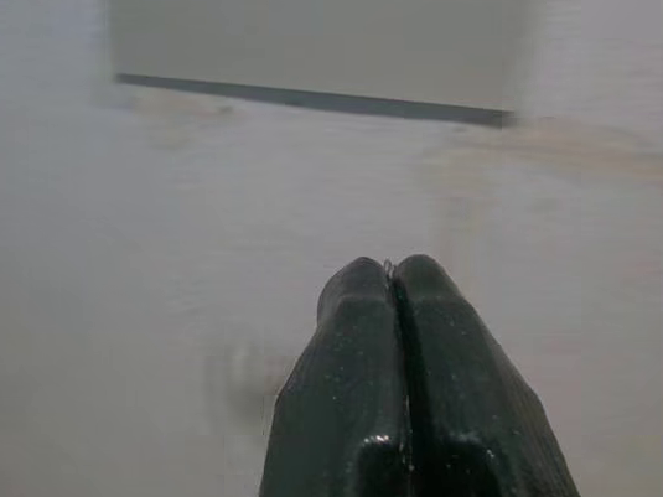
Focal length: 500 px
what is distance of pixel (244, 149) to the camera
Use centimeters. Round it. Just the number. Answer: 39
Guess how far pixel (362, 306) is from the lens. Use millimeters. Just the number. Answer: 73
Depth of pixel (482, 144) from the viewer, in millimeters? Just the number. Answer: 339
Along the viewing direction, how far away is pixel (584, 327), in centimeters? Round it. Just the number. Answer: 37
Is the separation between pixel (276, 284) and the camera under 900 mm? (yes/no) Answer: yes
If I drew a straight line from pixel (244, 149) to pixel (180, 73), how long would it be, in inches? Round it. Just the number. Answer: 3
